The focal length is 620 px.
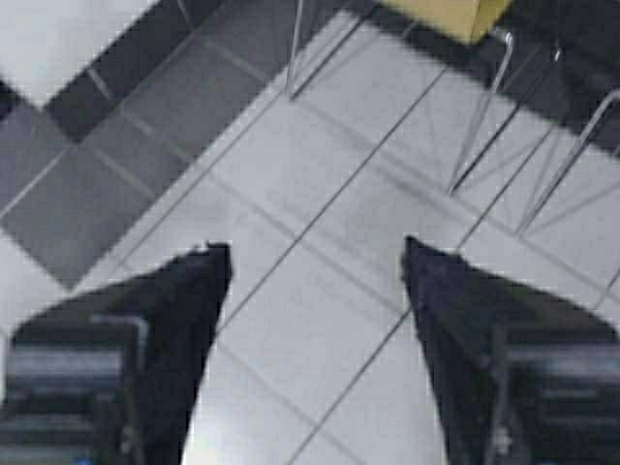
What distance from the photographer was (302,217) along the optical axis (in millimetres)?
1312

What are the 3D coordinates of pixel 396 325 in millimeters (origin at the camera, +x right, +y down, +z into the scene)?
(114, 209, 1217)

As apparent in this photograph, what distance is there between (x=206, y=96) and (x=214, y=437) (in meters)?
0.740

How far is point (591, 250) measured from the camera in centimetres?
123.7

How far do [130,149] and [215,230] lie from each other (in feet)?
0.935

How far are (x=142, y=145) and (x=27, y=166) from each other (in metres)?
0.262

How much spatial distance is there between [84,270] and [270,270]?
0.390 m

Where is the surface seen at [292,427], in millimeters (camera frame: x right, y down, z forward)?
(-84, 389, 1158)

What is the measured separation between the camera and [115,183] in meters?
1.371

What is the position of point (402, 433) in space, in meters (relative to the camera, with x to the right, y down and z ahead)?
(0.117, 0.394, 1.140)

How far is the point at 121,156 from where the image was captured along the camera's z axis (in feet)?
4.578

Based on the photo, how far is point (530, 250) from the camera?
4.097ft

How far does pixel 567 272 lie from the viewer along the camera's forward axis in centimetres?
122.6

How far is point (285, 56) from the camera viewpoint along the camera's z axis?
1.454 metres

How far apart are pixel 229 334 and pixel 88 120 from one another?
593 mm

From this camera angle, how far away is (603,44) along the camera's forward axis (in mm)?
1371

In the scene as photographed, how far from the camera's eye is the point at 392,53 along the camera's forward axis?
56.41 inches

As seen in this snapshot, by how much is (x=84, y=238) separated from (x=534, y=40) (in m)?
1.078
